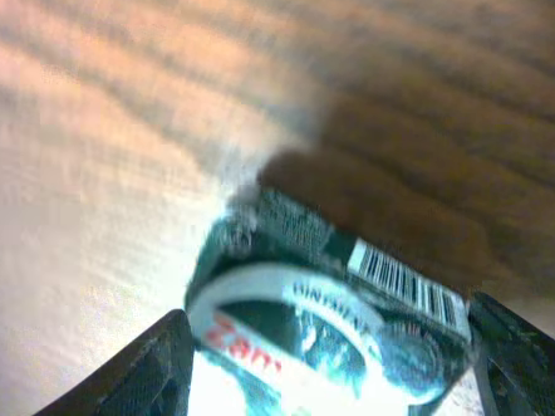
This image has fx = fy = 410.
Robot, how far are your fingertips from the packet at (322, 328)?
0.013 meters

